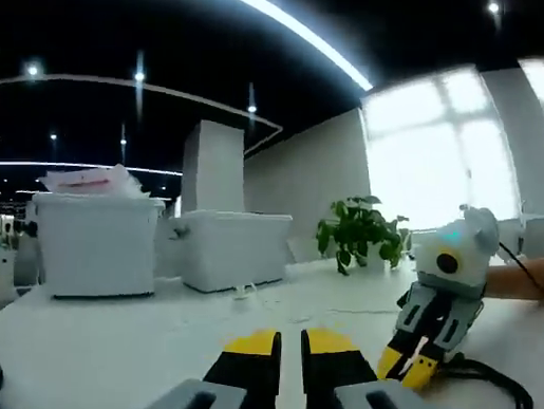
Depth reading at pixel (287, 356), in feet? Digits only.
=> 0.8
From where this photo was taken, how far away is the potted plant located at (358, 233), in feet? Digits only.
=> 2.8
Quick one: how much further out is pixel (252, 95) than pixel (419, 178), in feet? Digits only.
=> 2.5
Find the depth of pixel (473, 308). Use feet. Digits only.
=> 0.4
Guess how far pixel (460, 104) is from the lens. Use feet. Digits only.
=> 5.5
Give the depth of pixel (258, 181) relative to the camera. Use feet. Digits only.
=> 14.3
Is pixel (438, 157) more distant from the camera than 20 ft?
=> no
